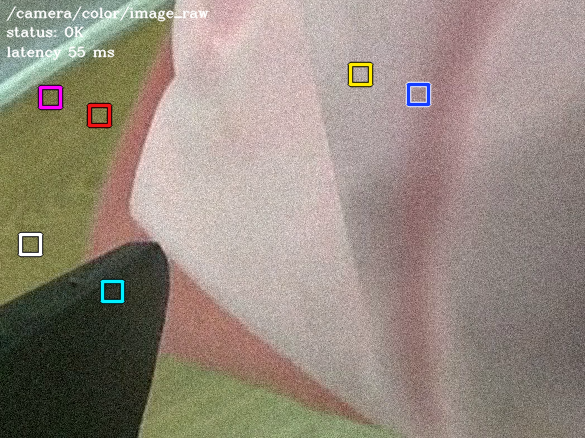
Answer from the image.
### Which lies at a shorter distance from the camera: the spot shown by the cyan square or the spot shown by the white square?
The spot shown by the cyan square

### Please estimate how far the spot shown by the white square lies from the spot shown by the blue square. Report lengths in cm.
38.9 cm

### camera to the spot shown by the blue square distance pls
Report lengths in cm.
13.6 cm

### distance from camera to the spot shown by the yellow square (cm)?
13.9 cm

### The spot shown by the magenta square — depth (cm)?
49.2 cm

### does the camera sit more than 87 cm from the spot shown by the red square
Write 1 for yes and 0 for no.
0

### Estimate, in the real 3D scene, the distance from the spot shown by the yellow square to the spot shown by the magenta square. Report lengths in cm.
38.2 cm

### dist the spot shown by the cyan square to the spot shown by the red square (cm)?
35.6 cm

